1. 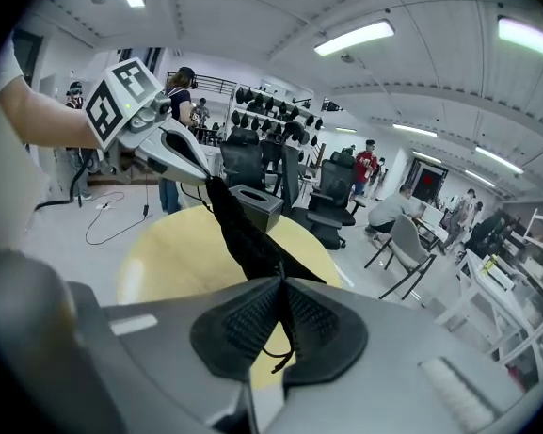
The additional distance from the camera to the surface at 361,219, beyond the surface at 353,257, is 3.7ft.
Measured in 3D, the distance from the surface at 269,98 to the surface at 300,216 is 7.8ft.
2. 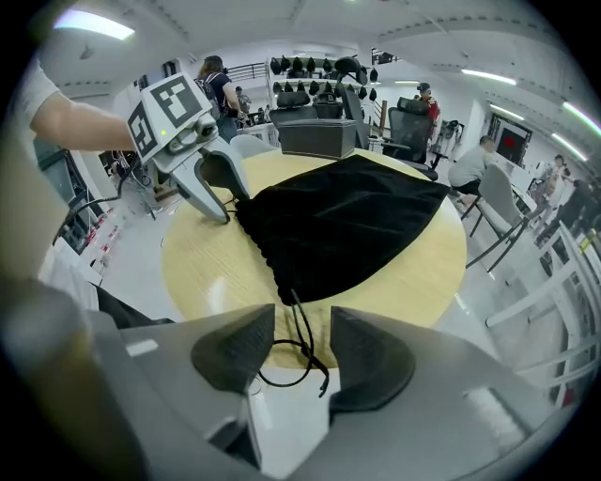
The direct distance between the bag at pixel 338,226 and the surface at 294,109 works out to 5.5ft.
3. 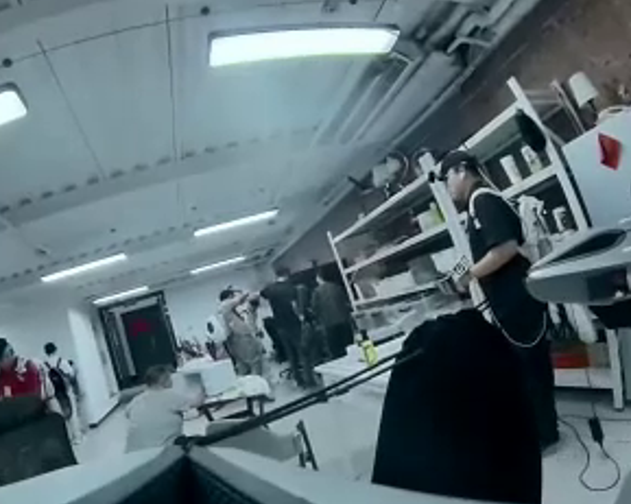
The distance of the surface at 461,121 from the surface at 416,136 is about 2.0ft.
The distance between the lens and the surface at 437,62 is 8.8ft.
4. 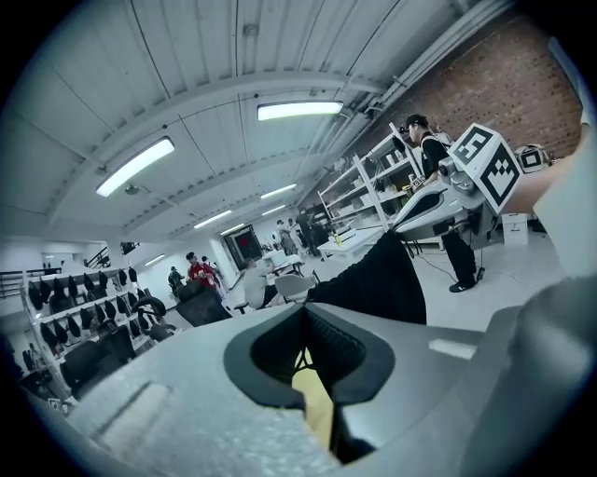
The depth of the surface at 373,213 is 10.1ft.
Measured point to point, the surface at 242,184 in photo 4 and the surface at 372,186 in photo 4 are 10.3ft apart.
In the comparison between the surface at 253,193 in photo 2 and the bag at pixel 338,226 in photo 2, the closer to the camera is the bag at pixel 338,226 in photo 2.
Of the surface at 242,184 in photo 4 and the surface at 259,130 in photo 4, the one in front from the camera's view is the surface at 259,130 in photo 4.
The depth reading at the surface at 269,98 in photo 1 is 7.0ft.
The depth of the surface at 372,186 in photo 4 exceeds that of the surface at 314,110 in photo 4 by 3.2ft.
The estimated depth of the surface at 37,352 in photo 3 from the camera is 10.4ft.
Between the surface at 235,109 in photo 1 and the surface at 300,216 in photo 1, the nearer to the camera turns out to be the surface at 300,216 in photo 1.
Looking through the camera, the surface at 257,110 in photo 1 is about 7.4ft away.
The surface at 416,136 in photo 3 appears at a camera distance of 12.1ft.
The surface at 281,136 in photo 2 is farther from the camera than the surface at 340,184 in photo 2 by 0.5ft.
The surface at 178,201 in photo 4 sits 7.8ft from the camera.
